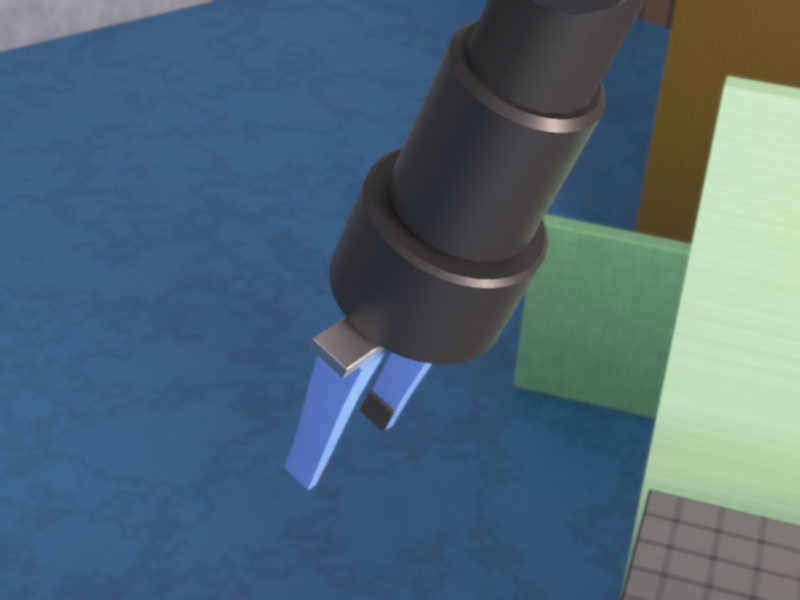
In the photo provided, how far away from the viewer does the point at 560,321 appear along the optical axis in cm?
217.4

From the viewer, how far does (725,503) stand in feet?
3.917

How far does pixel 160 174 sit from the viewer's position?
279.6 centimetres

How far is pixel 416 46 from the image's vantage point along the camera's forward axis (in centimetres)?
346.6

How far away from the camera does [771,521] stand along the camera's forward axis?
985mm

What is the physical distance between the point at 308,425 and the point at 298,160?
7.672 ft

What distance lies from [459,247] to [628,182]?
2.461 metres

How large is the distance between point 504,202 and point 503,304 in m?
0.050

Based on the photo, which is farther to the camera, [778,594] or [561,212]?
[561,212]

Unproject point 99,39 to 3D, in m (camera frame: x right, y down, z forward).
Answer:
(-0.705, -0.612, 3.361)

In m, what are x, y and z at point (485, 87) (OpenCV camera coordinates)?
(0.028, -0.069, 0.465)

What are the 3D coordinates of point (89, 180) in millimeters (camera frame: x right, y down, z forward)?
(-597, -230, 2753)

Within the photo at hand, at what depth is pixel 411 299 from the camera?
0.514 meters

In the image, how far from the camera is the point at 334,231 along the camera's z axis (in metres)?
2.650

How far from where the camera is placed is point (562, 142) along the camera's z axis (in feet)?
1.547

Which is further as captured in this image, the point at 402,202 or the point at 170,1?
the point at 170,1

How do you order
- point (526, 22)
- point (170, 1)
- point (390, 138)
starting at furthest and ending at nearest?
point (170, 1) → point (390, 138) → point (526, 22)

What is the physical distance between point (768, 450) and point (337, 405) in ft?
2.246

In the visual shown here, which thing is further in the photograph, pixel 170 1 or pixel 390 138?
pixel 170 1

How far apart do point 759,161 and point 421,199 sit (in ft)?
1.972

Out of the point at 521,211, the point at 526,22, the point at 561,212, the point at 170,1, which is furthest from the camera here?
the point at 170,1

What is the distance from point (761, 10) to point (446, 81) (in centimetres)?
194.0

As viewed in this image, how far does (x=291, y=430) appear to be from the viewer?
2.123 metres
